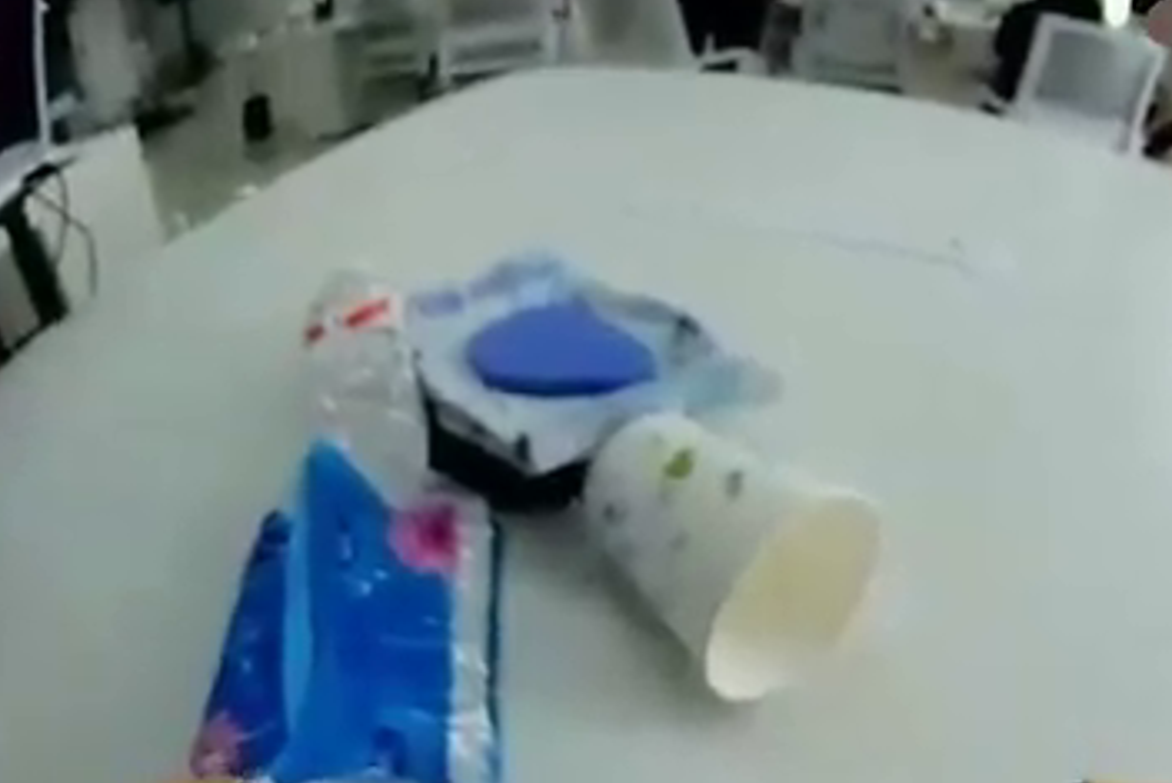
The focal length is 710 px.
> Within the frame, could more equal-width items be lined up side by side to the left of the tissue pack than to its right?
no
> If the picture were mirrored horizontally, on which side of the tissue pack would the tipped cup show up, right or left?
left
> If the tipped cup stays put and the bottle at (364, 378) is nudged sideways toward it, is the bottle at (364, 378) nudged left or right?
right
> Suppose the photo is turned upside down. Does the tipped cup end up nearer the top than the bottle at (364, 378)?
yes
